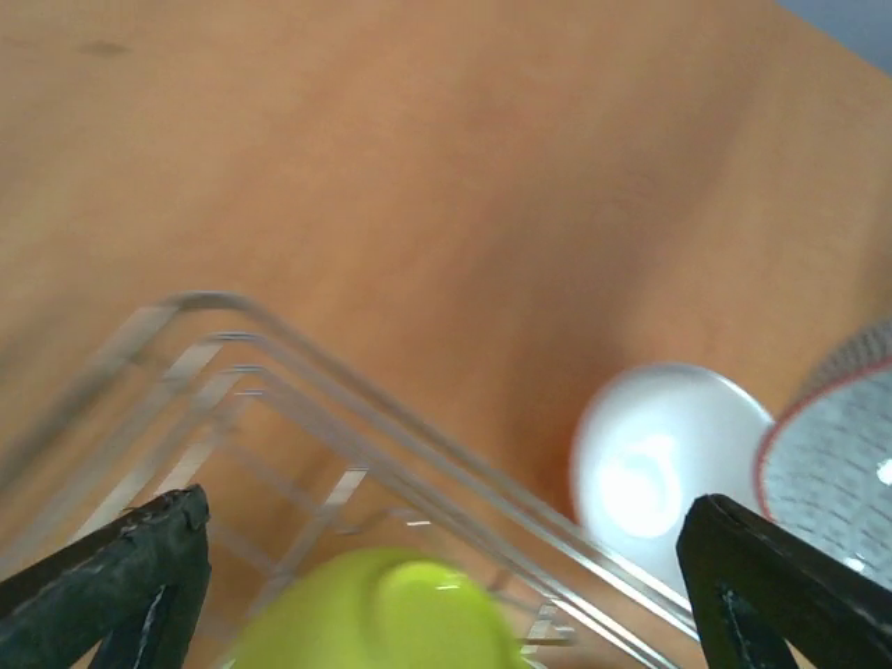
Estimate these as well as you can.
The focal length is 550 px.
Prompt: If this photo were cut into a left photo and a right photo, which one, right or left, would the white bowl at (671, 435) mostly fit into?
Response: right

Prompt: After a horizontal flip of this frame, like a selfie preview, where would the white bowl at (671, 435) appear: left or right?
Response: left

